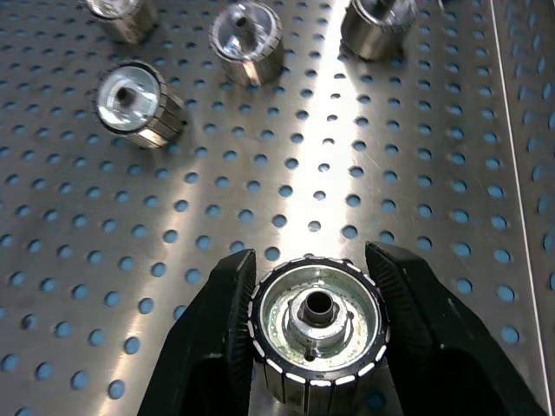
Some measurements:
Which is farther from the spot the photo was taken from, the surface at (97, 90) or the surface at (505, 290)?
the surface at (97, 90)
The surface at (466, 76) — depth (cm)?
18.9 centimeters
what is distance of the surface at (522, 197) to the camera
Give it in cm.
15.6 centimeters
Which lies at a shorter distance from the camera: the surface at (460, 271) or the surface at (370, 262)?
the surface at (370, 262)
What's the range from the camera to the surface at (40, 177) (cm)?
18.4 centimeters
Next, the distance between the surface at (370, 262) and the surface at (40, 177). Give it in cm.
17.8 centimeters
